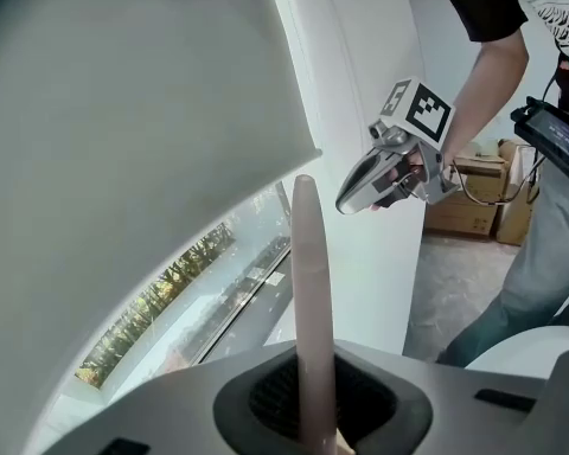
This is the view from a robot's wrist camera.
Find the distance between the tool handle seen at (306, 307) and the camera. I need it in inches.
The tool handle seen at (306, 307) sits about 3.5in away.

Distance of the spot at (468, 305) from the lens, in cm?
The depth is 56.8cm.

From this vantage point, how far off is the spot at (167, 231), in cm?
Maybe 14.9cm.

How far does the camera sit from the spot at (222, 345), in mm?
Its depth is about 342mm.

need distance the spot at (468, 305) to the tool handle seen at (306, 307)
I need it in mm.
Best guess: 1096mm.

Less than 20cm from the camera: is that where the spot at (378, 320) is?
no

